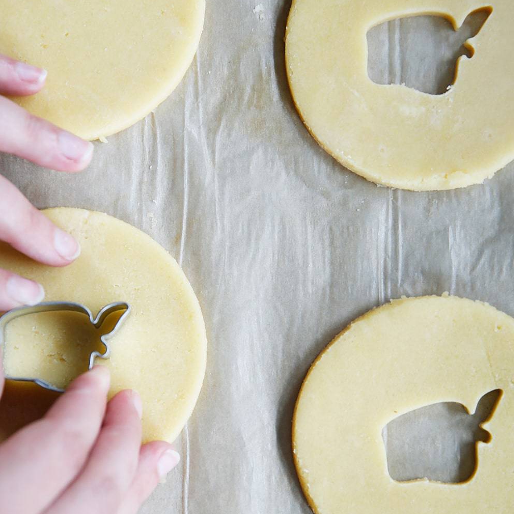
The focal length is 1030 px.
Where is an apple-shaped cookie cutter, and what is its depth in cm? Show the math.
Location: (98, 322)
Edges: (0, 344), (128, 313)
Size in pixels = √((128 − 0)² + (344 − 313)²) = 132 px
Real size ≈ 4.6 cm
Distance from the camera = focal length × real size / size in pixels = 1030 × 4.6 / 132 = 35.9 cm
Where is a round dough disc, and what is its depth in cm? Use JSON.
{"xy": [92, 283], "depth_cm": 36.4}
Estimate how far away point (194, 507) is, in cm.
37.1
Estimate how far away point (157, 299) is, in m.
0.37
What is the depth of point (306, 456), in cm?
36.5
